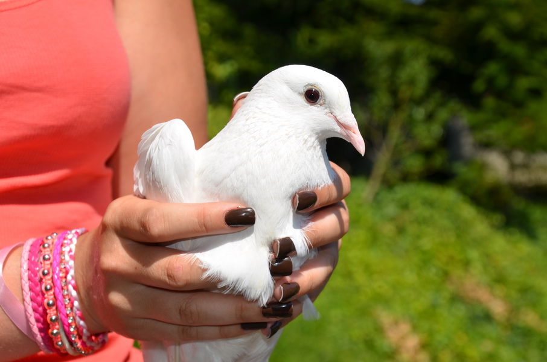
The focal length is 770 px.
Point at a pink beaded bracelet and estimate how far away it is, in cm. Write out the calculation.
Location: (52, 296)
Edge pixels: (37, 239), (65, 354)
Size in pixels = √((65 - 37)² + (354 - 239)²) = 118 px
Real size ≈ 5.9 cm
Depth = focal length × real size / size in pixels = 770 × 5.9 / 118 = 38.5 cm
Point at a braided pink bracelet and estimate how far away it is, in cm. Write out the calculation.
Location: (32, 289)
Edge pixels: (28, 240), (41, 350)
Size in pixels = √((41 - 28)² + (350 - 240)²) = 111 px
Real size ≈ 5.5 cm
Depth = focal length × real size / size in pixels = 770 × 5.5 / 111 = 38.2 cm
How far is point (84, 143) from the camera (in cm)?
41.5
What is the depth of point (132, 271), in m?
0.37
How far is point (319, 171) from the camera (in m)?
0.39
